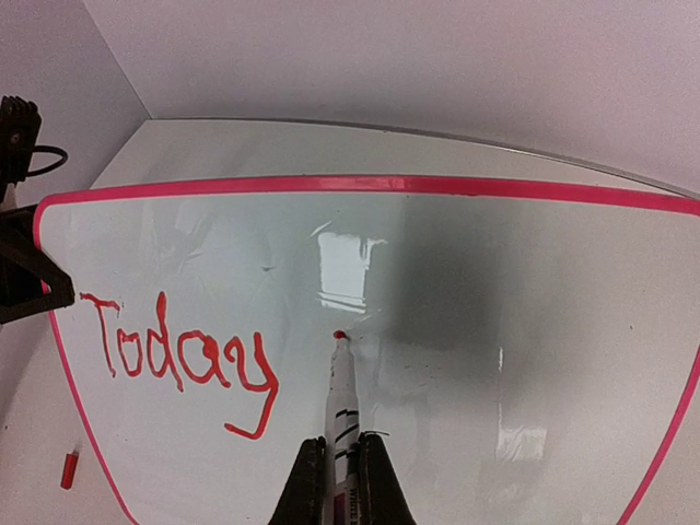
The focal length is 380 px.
3D dist the marker at x=340, y=399 to the point at x=392, y=190: 3 inches
point-to-point distance the point at x=173, y=231–the whiteboard at x=492, y=284: 5 inches
deeper object, the whiteboard at x=492, y=284 vs the point at x=411, y=140: The point at x=411, y=140
the marker at x=340, y=399 camera distance: 4 inches
the point at x=517, y=450 depth from viewpoint: 5 inches
the point at x=399, y=207 depth estimate: 5 inches
the point at x=338, y=117 to the point at x=399, y=207 straight line: 17 inches
lens-to-point at x=392, y=190 distance: 5 inches
